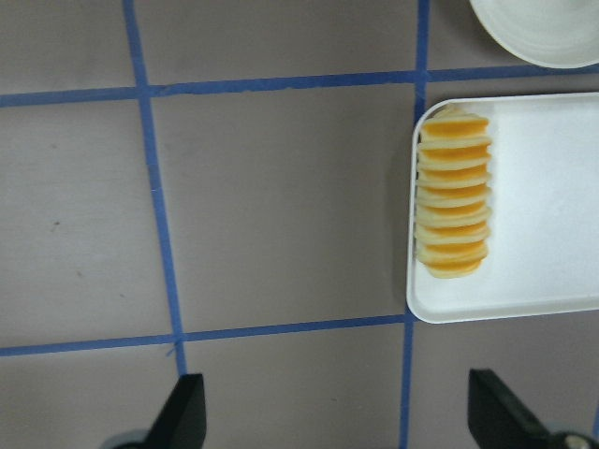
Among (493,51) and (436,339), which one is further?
(436,339)

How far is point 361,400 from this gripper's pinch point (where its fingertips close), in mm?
355

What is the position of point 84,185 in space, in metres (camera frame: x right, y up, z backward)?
(-0.193, 0.035, -0.386)

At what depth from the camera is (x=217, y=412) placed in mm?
474

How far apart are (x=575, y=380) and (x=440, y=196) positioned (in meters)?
0.307

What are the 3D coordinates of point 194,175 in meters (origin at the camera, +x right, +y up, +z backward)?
(-0.096, 0.044, -0.391)

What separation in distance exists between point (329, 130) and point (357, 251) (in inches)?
4.73

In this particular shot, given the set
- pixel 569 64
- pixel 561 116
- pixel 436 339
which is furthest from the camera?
pixel 436 339

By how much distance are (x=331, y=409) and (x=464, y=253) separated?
23.2 centimetres

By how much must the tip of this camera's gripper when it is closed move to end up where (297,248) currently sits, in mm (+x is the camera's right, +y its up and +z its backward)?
(-16, 35, -260)

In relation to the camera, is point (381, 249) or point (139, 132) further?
point (381, 249)

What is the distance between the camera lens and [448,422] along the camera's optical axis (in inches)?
19.72

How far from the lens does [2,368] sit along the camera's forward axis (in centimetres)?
43.8

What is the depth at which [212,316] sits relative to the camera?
437 millimetres

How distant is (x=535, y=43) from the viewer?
368mm

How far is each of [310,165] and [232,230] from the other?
0.312 feet

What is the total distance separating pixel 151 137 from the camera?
0.378 m

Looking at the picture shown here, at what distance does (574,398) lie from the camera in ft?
1.652

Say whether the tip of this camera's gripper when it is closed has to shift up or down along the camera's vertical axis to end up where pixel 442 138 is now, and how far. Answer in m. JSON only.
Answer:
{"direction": "up", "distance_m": 0.128}

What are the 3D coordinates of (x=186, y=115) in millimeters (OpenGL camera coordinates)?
(-98, 94, -374)

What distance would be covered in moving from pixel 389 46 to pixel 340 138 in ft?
0.285

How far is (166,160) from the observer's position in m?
0.385

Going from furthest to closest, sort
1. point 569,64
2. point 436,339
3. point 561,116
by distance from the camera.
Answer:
point 436,339
point 561,116
point 569,64

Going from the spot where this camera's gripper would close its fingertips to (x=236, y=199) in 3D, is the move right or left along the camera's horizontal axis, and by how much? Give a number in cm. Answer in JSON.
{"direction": "left", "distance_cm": 7.2}

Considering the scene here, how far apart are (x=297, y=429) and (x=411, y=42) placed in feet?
1.362

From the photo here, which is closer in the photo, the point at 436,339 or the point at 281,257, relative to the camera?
the point at 281,257

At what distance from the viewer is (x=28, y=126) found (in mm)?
367
